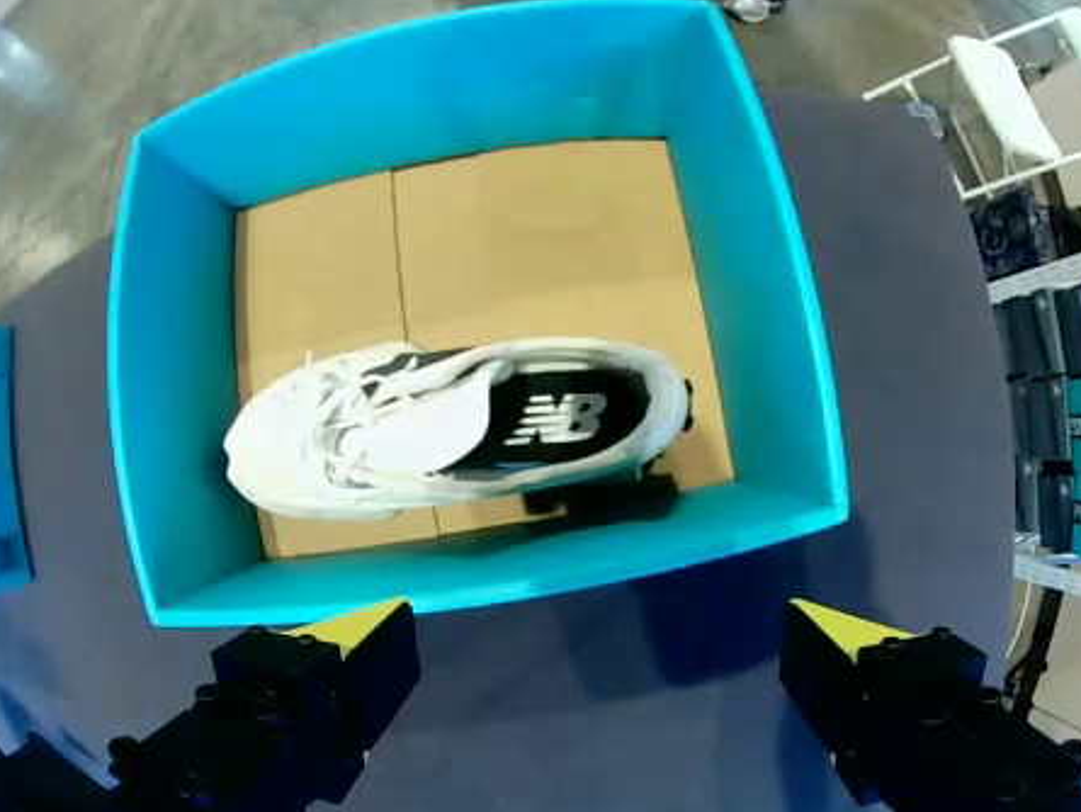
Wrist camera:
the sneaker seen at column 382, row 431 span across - 7 cm.
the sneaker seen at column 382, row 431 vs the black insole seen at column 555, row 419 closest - The sneaker.
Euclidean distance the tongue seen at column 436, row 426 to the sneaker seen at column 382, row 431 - 4 cm.
